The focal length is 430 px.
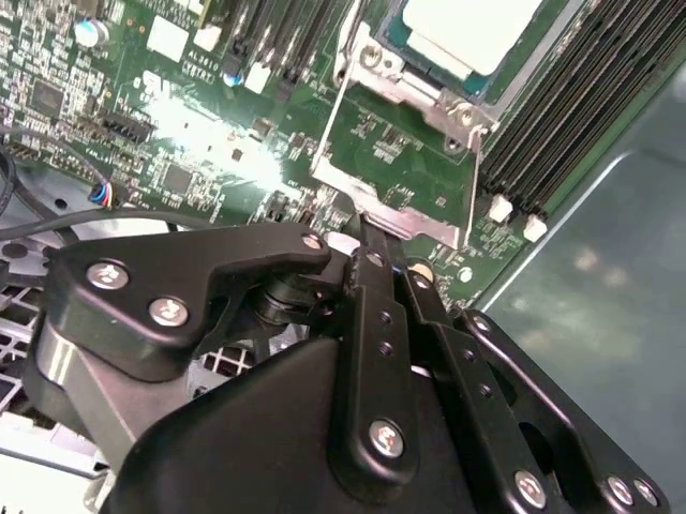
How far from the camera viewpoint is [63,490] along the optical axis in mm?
171

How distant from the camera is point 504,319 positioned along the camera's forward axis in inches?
8.24

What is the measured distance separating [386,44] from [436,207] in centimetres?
7.6

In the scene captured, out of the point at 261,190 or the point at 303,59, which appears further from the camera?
the point at 261,190

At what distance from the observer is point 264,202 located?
19.9 centimetres

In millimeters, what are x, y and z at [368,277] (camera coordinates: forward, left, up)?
(112, -7, -6)

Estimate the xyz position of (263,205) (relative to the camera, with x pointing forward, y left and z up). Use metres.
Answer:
(0.200, 0.037, 0.023)

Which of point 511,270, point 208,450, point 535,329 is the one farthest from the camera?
point 511,270

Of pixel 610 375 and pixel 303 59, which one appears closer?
pixel 303 59

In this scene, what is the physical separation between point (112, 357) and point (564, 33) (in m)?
0.191

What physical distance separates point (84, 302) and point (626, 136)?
0.701 feet

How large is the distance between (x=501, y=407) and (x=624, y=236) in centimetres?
12.3

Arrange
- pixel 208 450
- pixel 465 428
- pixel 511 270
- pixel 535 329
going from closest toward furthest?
pixel 208 450
pixel 465 428
pixel 535 329
pixel 511 270

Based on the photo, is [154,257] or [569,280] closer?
[154,257]

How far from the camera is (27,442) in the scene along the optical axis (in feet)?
0.524

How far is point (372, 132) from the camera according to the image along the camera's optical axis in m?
0.185

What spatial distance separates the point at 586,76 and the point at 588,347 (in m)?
0.114

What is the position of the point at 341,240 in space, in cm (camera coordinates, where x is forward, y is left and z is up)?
(13.7, 0.0, 0.5)

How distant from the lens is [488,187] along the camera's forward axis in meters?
0.185

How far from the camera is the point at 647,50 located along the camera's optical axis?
0.556 feet

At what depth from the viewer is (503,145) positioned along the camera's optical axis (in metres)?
0.184

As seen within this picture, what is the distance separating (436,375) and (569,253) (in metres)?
0.129

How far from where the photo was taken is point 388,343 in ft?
0.278
